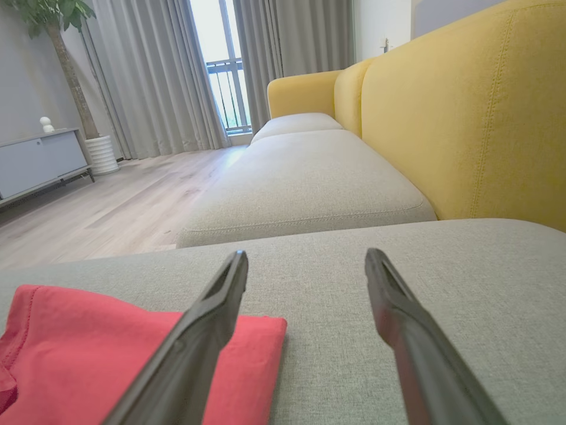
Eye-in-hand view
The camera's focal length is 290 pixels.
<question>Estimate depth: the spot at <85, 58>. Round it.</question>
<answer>Looks like 328 cm.</answer>
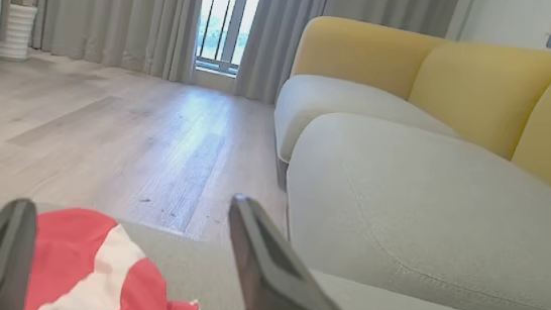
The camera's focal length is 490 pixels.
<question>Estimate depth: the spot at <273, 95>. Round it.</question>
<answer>Looks like 375 cm.</answer>
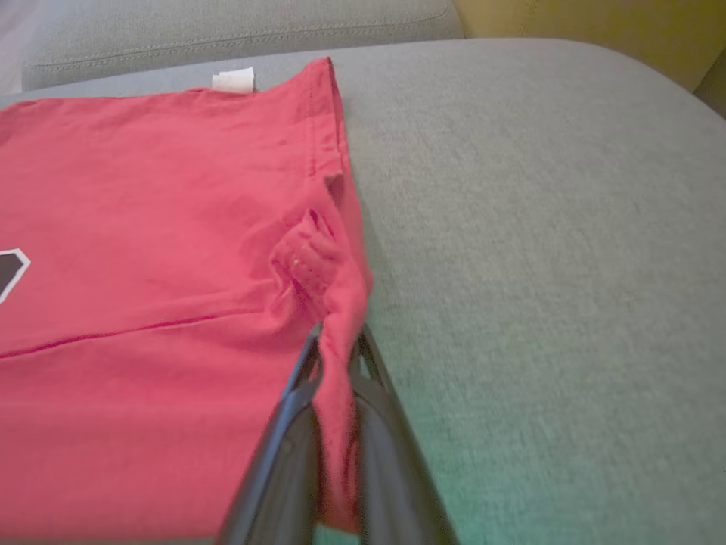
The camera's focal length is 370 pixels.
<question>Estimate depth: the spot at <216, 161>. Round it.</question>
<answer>Looks like 19 cm.</answer>
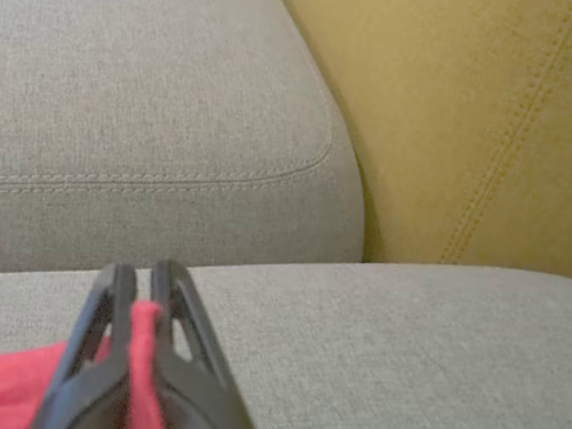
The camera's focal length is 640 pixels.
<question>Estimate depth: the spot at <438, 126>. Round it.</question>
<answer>Looks like 42 cm.</answer>
